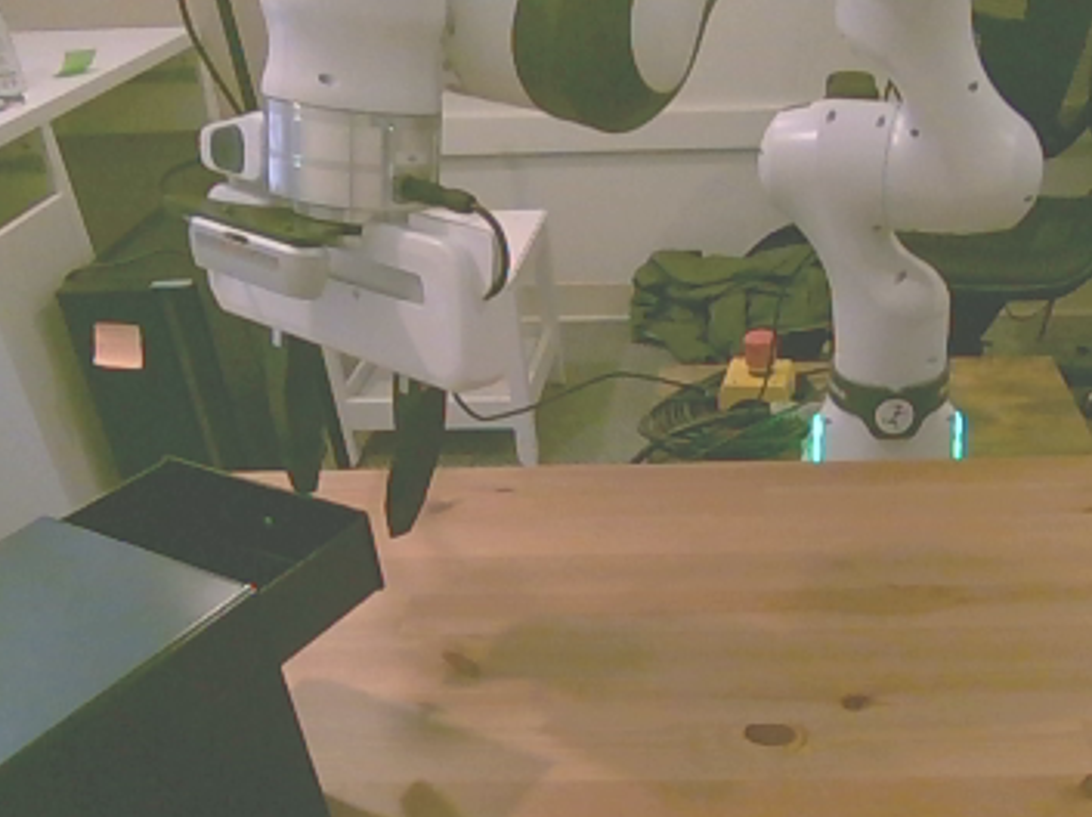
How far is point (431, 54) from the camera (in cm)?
58.8
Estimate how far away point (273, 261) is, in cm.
64.3
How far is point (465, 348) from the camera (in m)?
0.586
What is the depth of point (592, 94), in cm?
58.8
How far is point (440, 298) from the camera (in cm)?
58.5
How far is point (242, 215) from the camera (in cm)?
65.0
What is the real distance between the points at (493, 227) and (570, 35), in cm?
9.6
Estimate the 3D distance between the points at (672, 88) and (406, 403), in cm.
20.9
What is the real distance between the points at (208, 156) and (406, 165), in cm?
11.9
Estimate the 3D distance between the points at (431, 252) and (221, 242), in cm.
15.8
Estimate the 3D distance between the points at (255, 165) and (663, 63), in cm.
20.7
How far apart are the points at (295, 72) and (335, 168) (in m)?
0.045
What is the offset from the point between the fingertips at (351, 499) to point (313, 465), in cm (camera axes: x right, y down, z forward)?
-2.8, -2.1, 2.2
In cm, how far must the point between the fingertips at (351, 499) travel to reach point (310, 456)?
4.2
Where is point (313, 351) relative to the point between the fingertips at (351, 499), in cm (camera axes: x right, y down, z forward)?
-1.9, -8.4, -0.6
